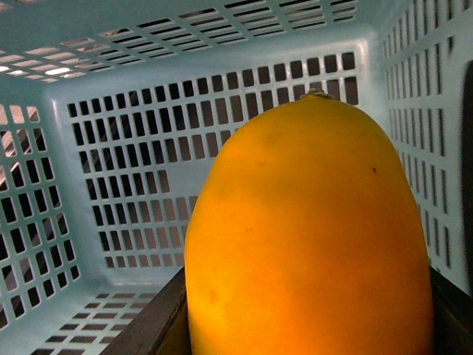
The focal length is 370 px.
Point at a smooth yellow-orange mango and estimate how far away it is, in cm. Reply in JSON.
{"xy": [310, 257], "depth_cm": 6.9}
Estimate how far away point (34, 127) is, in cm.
32.9
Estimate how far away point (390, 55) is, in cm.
24.2
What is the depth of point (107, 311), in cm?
33.8
